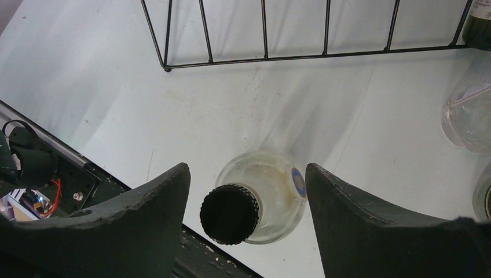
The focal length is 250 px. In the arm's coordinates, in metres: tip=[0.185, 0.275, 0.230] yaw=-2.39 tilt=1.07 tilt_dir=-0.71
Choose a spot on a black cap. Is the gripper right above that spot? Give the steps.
Black cap: at (229, 214)
Where the gripper would land: (277, 177)
Error right in the picture ≈ -0.002 m
Error up in the picture ≈ -0.023 m
Picture right, in the arm's axes = (cos(yaw), sin(yaw)) = (cos(-2.39), sin(-2.39)) = (-0.731, -0.683)
Picture up, in the arm's axes = (-sin(yaw), cos(yaw)) = (0.683, -0.731)
Move = error right * picture right + error up * picture up = -0.002 * (-0.731, -0.683) + (-0.023) * (0.683, -0.731) = (-0.014, 0.018) m
New position = tip + move = (0.185, 0.275) + (-0.014, 0.018) = (0.171, 0.293) m
Distance to move = sqrt((-0.014)^2 + 0.018^2) = 0.023 m
Lined up (within 0.02 m)? 0.023 >= 0.02, so no
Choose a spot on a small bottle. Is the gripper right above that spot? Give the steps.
Small bottle: at (253, 207)
Where the gripper would land: (277, 177)
Error right in the picture ≈ 0.009 m (as if seen from straight overhead; perspective puts the point's pixel left of the landing spot)
Error up in the picture ≈ -0.020 m
Picture right, in the arm's axes = (cos(yaw), sin(yaw)) = (cos(-2.39), sin(-2.39)) = (-0.731, -0.683)
Picture up, in the arm's axes = (-sin(yaw), cos(yaw)) = (0.683, -0.731)
Move = error right * picture right + error up * picture up = 0.009 * (-0.731, -0.683) + (-0.020) * (0.683, -0.731) = (-0.020, 0.008) m
New position = tip + move = (0.185, 0.275) + (-0.020, 0.008) = (0.165, 0.283) m
Distance to move = sqrt((-0.020)^2 + 0.008^2) = 0.022 m
Lined up (within 0.02 m)? 0.022 >= 0.02, so no
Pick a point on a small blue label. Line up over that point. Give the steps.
Small blue label: at (295, 174)
Where the gripper would land: (277, 177)
Error right in the picture ≈ 0.028 m
Error up in the picture ≈ 0.000 m
Picture right, in the arm's axes = (cos(yaw), sin(yaw)) = (cos(-2.39), sin(-2.39)) = (-0.731, -0.683)
Picture up, in the arm's axes = (-sin(yaw), cos(yaw)) = (0.683, -0.731)
Move = error right * picture right + error up * picture up = 0.028 * (-0.731, -0.683) + 0.000 * (0.683, -0.731) = (-0.020, -0.019) m
New position = tip + move = (0.185, 0.275) + (-0.020, -0.019) = (0.165, 0.256) m
Distance to move = sqrt((-0.020)^2 + (-0.019)^2) = 0.028 m
Lined up to begin with (within 0.02 m)? 0.028 >= 0.02, so no
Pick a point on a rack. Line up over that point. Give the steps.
Rack: at (452, 46)
Where the gripper would land: (277, 177)
Error right in the picture ≈ 0.250 m
Error up in the picture ≈ 0.178 m
Picture right, in the arm's axes = (cos(yaw), sin(yaw)) = (cos(-2.39), sin(-2.39)) = (-0.731, -0.683)
Picture up, in the arm's axes = (-sin(yaw), cos(yaw)) = (0.683, -0.731)
Move = error right * picture right + error up * picture up = 0.250 * (-0.731, -0.683) + 0.178 * (0.683, -0.731) = (-0.061, -0.301) m
New position = tip + move = (0.185, 0.275) + (-0.061, -0.301) = (0.124, -0.026) m
Distance to move = sqrt((-0.061)^2 + (-0.301)^2) = 0.307 m
Lined up to begin with (within 0.02 m)? 0.307 >= 0.02, so no
